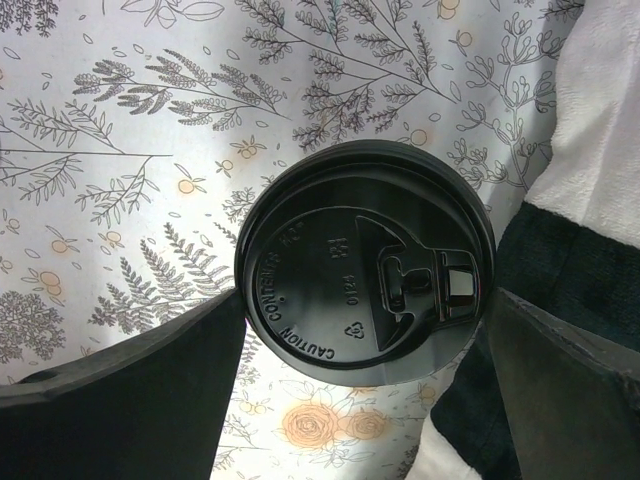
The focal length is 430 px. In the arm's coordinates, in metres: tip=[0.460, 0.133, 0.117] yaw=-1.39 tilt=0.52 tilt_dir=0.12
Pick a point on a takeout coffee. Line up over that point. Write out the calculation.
Takeout coffee: pixel (363, 264)
Spot straight below the gripper: (364, 298)
Offset right in the image ≈ 0.000 m
Offset up in the image ≈ 0.015 m
Image right, in the arm's axes = (cos(yaw), sin(yaw)) = (cos(-1.39), sin(-1.39)) = (0.180, -0.984)
Image up, in the arm's axes = (-sin(yaw), cos(yaw)) = (0.984, 0.180)
Move = offset right × image right + offset up × image up = 0.000 × (0.180, -0.984) + 0.015 × (0.984, 0.180) = (0.015, 0.003) m
Goal = tip + move = (0.460, 0.133) + (0.015, 0.003) = (0.475, 0.136) m
Distance to move = √(0.015² + 0.003²) = 0.015 m
Lined up to begin with (within 0.02 m)? 0.015 < 0.02, so yes
